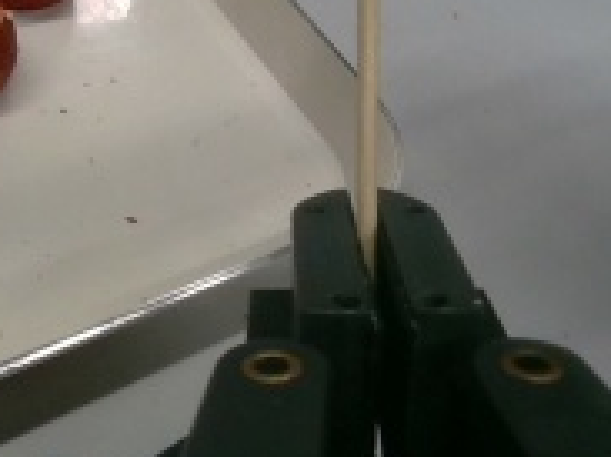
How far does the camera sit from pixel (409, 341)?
7.5 cm
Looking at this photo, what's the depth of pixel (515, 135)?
22.8 cm
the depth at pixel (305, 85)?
19.6 cm
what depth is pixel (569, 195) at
21.9 cm
